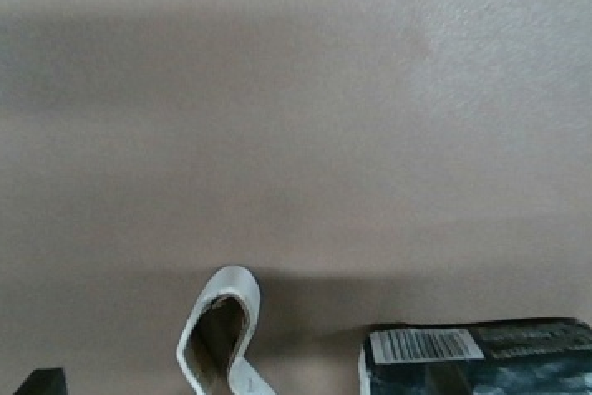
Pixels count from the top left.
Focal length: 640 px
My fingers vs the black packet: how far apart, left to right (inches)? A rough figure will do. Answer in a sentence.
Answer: Taken left-right from the claw, the black packet is located 3 inches right.
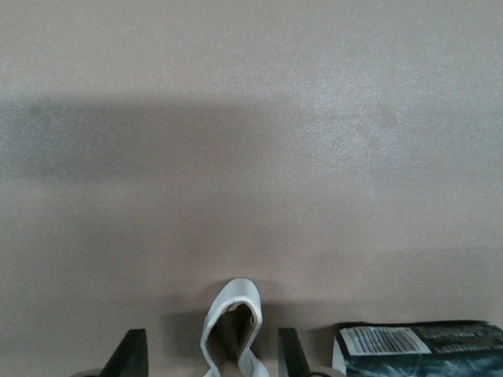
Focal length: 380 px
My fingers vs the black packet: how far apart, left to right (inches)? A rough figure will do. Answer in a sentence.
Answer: Taken left-right from the claw, the black packet is located 4 inches right.
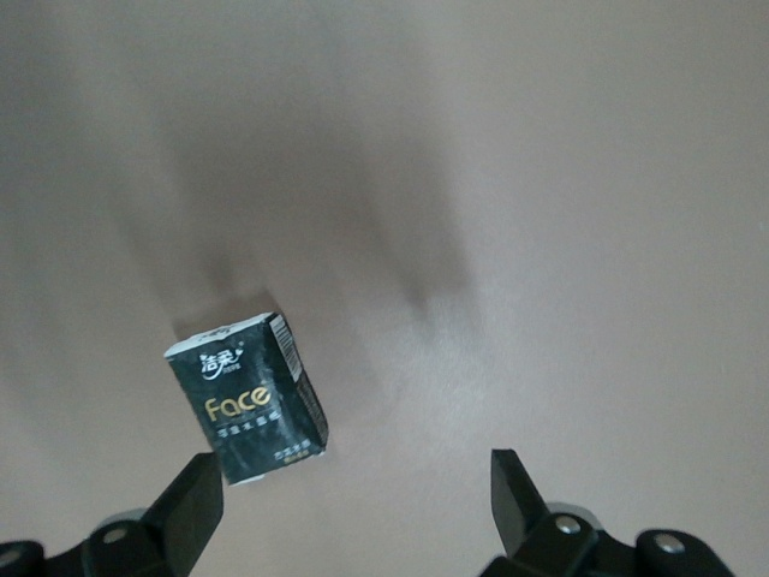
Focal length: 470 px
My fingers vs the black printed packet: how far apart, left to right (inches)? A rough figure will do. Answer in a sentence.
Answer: Taken left-right from the claw, the black printed packet is located 2 inches left.
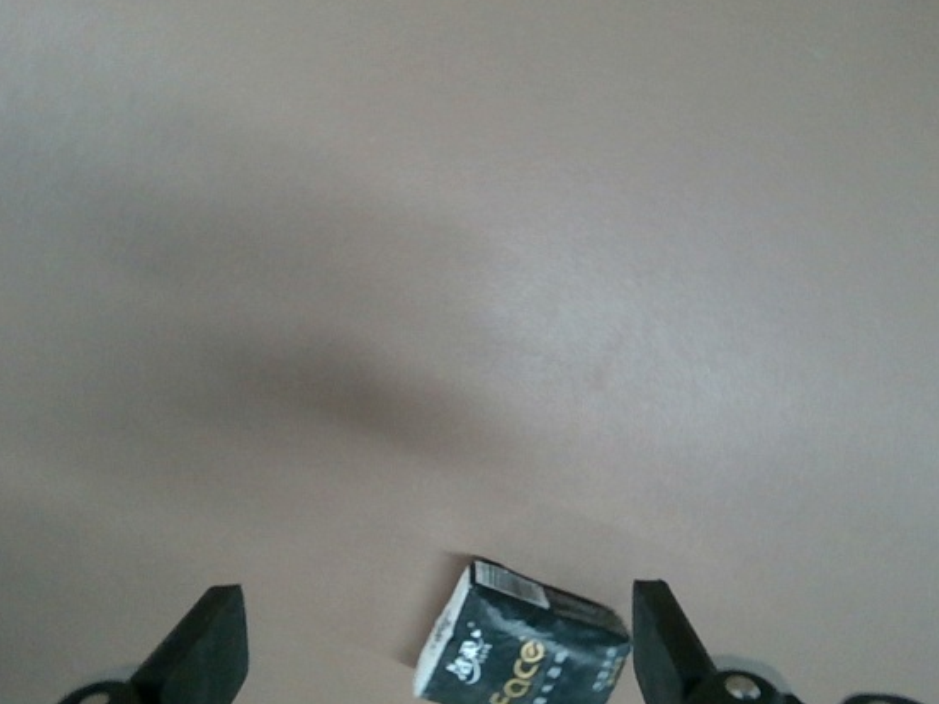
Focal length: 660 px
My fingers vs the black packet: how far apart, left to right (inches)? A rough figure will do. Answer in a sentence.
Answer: Taken left-right from the claw, the black packet is located 1 inch right.
